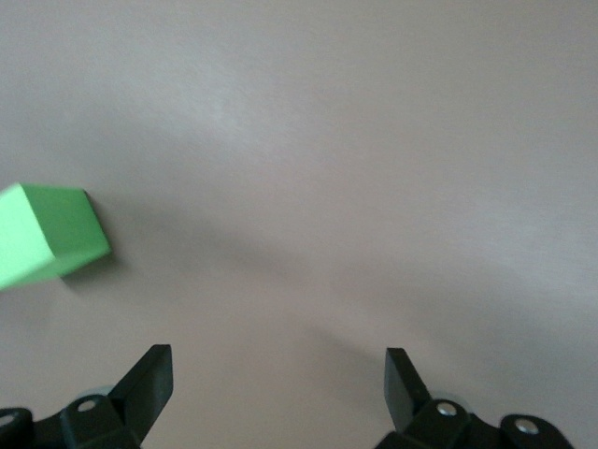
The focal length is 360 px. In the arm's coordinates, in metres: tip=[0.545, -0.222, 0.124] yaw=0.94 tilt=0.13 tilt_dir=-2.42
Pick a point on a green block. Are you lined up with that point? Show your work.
Green block: at (50, 229)
Going straight down, the gripper lands at: (310, 295)
Gap right in the image ≈ -0.184 m
Gap up in the image ≈ 0.059 m
Image right, in the arm's axes = (cos(yaw), sin(yaw)) = (cos(0.94), sin(0.94)) = (0.590, 0.808)
Image up, in the arm's axes = (-sin(yaw), cos(yaw)) = (-0.808, 0.590)
Move = gap right * image right + gap up * image up = -0.184 * (0.590, 0.808) + 0.059 * (-0.808, 0.590) = (-0.156, -0.114) m
Goal = tip + move = (0.545, -0.222) + (-0.156, -0.114) = (0.389, -0.336) m
Distance to move = sqrt((-0.156)^2 + (-0.114)^2) = 0.193 m
Lined up (within 0.02 m)? 0.193 >= 0.02, so no
